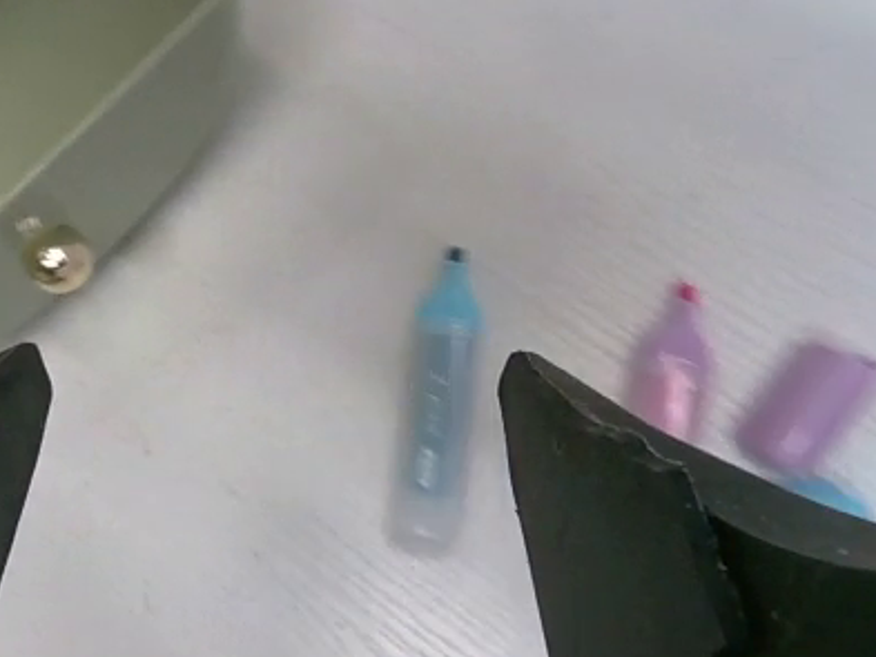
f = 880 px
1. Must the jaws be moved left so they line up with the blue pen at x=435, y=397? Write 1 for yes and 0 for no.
0
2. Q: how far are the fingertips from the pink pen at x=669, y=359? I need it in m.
Measured at the fingertips, my distance to the pink pen at x=669, y=359 is 0.178m.
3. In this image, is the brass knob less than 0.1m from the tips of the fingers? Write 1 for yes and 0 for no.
0
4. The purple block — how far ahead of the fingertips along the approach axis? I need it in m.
Depth-wise, along the approach, the purple block lies in front of the fingers by 0.053m.
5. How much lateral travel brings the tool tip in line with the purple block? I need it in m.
The left-right offset of the purple block with respect to the end effector is 0.155m to the right.
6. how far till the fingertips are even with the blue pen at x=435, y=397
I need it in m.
Counting only the direction the gripper points, the blue pen at x=435, y=397 is ahead of the jaw tips by 0.074m.
